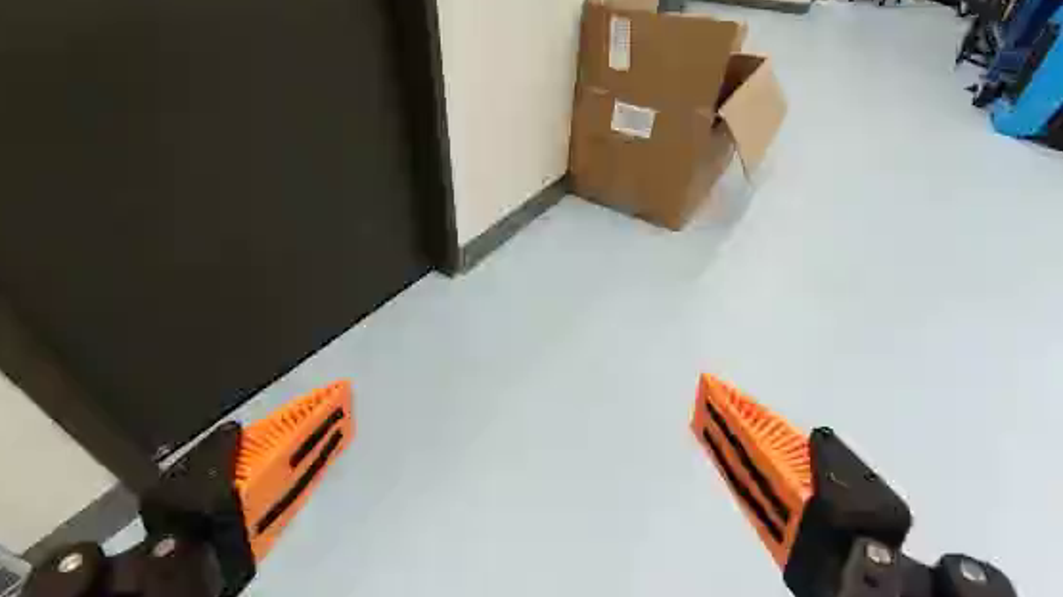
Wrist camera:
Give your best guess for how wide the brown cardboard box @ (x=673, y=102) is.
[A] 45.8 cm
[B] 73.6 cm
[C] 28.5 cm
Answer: B
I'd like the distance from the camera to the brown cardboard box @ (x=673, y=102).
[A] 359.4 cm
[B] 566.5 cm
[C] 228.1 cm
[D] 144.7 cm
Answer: D
